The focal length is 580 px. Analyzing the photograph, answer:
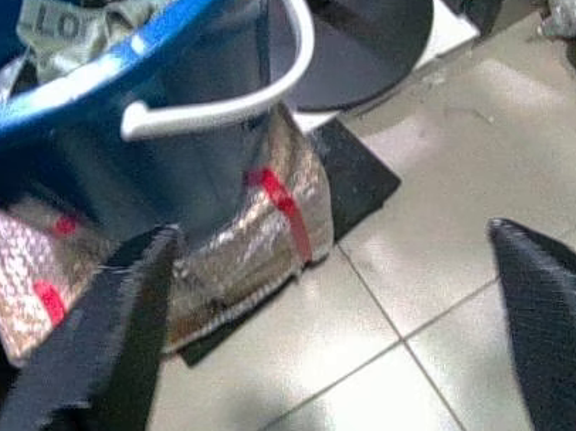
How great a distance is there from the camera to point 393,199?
793 millimetres

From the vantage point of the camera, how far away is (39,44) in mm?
459

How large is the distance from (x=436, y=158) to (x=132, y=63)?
65.2 cm

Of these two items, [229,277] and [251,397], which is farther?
[251,397]

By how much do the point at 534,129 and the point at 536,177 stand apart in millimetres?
75

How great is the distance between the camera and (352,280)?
757 mm

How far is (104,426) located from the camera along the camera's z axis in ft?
0.232

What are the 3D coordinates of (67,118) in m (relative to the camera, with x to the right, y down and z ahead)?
(-0.085, -0.037, 0.218)

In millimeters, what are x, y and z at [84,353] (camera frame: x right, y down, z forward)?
(-26, 18, 74)

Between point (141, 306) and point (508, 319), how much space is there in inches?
2.66

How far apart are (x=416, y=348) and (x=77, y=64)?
1.681 feet

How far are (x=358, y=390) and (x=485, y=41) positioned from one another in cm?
54.7

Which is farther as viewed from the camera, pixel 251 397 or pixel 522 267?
pixel 251 397

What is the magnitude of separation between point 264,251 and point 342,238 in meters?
0.222

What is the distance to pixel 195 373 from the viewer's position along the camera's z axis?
0.732 metres

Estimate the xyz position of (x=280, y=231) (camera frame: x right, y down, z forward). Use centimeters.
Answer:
(-0.8, 1.6, 56.7)

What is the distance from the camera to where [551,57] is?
86.4 cm

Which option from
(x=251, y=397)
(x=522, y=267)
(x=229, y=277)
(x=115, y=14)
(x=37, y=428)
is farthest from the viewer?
(x=251, y=397)

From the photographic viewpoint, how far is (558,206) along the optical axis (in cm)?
78.1

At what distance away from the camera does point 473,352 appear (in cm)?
71.5

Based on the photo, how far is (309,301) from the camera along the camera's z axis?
752 mm

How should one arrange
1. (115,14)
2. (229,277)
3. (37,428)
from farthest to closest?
(229,277) → (115,14) → (37,428)

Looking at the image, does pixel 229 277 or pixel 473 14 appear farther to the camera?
pixel 473 14
